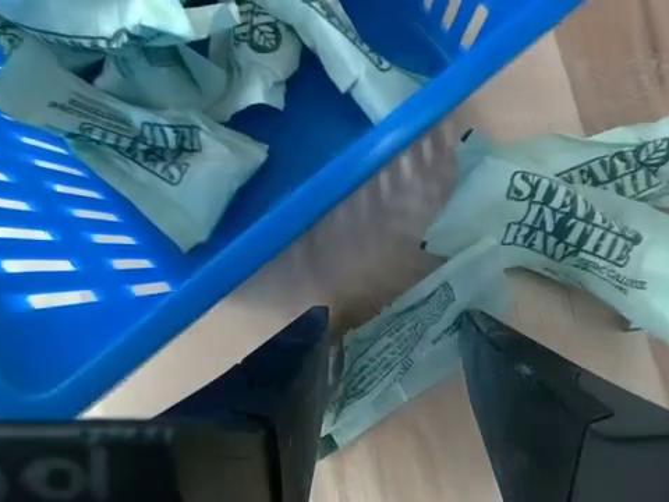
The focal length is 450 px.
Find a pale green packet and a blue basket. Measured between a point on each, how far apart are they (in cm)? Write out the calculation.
Pale green packet: pixel (586, 236), depth ≈ 9.7 cm
Blue basket: pixel (59, 290), depth ≈ 7.4 cm
Offset in the image plane ≈ 9.9 cm
Depth offset = 9.7 - 7.4 = 2.3 cm
Straight-line distance = √(offset in the image plane² + depth offset²) = √(9.9² + 2.3²) = 10.2 cm
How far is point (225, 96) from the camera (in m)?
0.106
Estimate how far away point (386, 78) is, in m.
0.101
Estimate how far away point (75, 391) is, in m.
0.056
